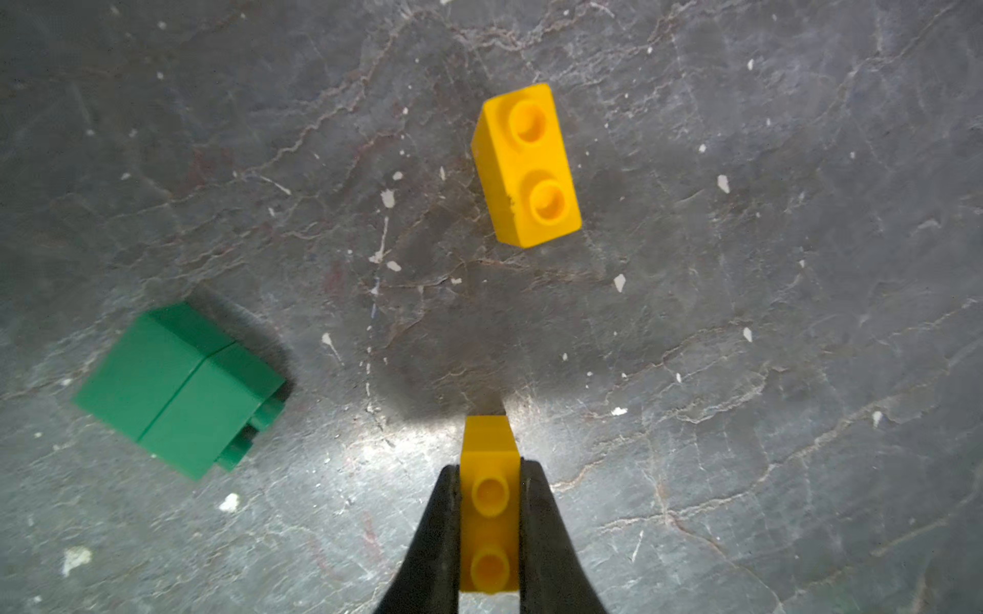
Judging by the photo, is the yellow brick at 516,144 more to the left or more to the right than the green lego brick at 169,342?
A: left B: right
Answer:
B
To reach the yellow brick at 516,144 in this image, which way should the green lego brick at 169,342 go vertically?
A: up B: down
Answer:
A
